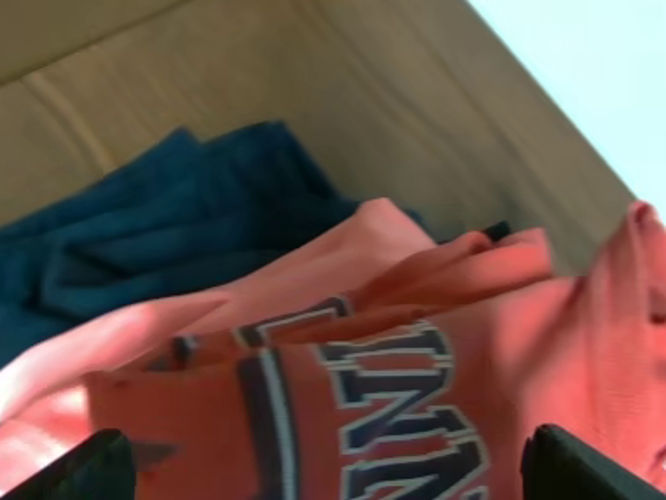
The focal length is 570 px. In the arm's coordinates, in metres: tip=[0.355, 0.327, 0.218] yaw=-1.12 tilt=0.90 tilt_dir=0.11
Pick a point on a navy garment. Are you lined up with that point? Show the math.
Navy garment: pixel (208, 208)
Going straight down, the gripper lands at: (160, 469)
Gap right in the image ≈ 0.009 m
Gap up in the image ≈ 0.140 m
Image right, in the arm's axes = (cos(yaw), sin(yaw)) = (cos(-1.12), sin(-1.12)) = (0.436, -0.900)
Image up, in the arm's axes = (-sin(yaw), cos(yaw)) = (0.900, 0.436)
Move = gap right * image right + gap up * image up = 0.009 * (0.436, -0.900) + 0.140 * (0.900, 0.436) = (0.130, 0.053) m
Target = tip + move = (0.355, 0.327) + (0.130, 0.053) = (0.485, 0.380) m
Distance to move = sqrt(0.130^2 + 0.053^2) = 0.140 m
Lined up (within 0.02 m)? 0.140 >= 0.02, so no
